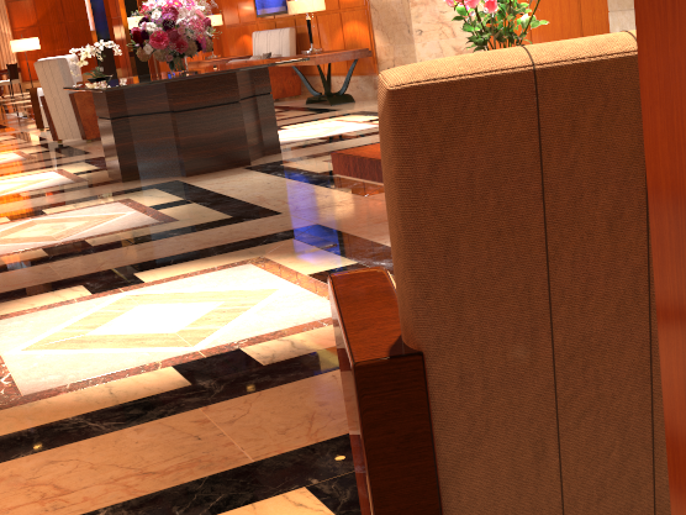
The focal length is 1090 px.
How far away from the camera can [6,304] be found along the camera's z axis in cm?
488

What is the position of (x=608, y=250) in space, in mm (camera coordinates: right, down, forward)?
(371, -10, 1511)

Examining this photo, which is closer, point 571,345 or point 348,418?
point 571,345

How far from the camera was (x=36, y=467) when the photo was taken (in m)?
2.90

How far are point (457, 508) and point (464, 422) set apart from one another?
0.14 m

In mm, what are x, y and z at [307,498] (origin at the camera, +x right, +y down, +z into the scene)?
(-79, 543, 2458)

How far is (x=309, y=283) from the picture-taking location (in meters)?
4.47

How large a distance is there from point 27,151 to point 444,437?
11.7 m

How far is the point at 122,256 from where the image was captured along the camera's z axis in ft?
18.4

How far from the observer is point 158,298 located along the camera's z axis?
15.0ft

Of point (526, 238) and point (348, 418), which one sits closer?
point (526, 238)

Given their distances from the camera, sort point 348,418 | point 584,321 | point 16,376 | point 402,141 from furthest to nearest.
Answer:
point 16,376 → point 348,418 → point 584,321 → point 402,141

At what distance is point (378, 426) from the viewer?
5.12ft

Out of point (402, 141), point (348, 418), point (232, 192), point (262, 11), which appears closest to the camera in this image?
point (402, 141)

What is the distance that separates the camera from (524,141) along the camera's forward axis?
145 cm

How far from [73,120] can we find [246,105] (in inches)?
174

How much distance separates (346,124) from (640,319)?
922 centimetres

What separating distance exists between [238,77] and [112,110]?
99cm

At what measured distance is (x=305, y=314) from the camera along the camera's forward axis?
4.00 m

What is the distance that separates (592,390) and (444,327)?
251mm

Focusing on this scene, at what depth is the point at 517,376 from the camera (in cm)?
156

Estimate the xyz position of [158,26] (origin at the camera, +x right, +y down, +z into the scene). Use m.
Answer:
(-1.40, -1.75, 8.47)
